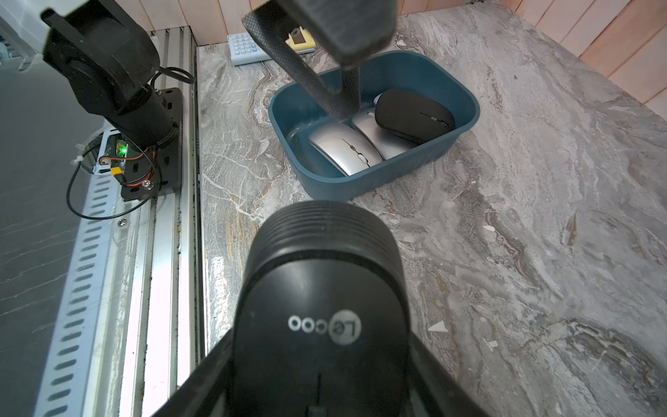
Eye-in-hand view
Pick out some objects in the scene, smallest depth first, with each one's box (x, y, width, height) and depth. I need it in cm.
- silver computer mouse: [309, 122, 73, 53], 30.2 cm
- silver computer mouse: [352, 109, 64, 51], 30.9 cm
- teal plastic bin: [268, 51, 212, 150], 33.3 cm

